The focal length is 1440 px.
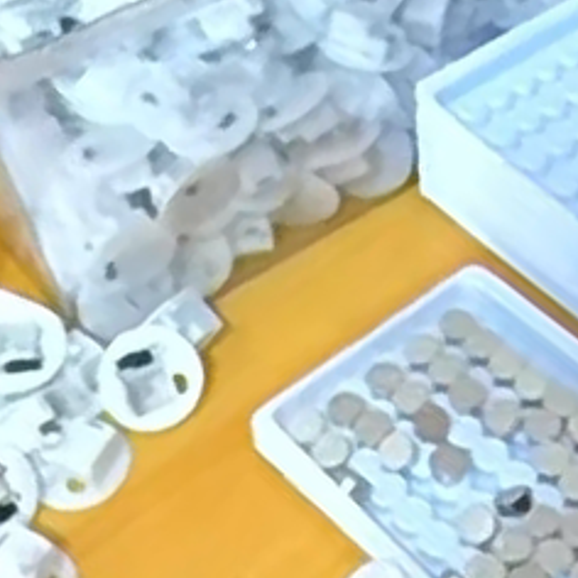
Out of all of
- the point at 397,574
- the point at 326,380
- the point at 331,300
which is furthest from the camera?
the point at 331,300

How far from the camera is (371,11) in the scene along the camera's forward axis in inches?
19.33

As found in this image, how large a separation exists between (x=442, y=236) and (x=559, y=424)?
4.18 inches

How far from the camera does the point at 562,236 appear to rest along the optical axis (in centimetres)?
46.7

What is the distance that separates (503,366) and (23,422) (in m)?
0.152

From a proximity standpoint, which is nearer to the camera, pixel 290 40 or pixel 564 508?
pixel 564 508

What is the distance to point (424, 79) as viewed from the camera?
49.6 centimetres

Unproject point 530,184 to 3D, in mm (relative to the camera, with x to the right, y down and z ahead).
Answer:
(79, -34, 469)

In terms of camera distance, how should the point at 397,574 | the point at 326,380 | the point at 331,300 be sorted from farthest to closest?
the point at 331,300 > the point at 326,380 > the point at 397,574

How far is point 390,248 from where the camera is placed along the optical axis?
525 millimetres

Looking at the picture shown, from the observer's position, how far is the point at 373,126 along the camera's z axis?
1.672ft

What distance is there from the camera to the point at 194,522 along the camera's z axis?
0.481 m

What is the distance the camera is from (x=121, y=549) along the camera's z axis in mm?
489

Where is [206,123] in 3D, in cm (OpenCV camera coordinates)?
(-2.7, -5.5, 47.6)

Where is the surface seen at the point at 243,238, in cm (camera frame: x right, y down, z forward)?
(-1.6, -1.8, 51.0)

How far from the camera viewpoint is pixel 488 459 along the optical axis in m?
0.439

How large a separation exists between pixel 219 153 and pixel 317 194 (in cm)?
6.0

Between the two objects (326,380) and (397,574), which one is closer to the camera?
(397,574)

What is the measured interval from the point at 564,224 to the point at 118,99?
6.00 inches

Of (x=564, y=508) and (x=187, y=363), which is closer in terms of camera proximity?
(x=564, y=508)

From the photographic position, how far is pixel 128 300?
1.622ft

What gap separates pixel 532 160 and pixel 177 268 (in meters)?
0.127

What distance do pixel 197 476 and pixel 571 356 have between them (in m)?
0.130
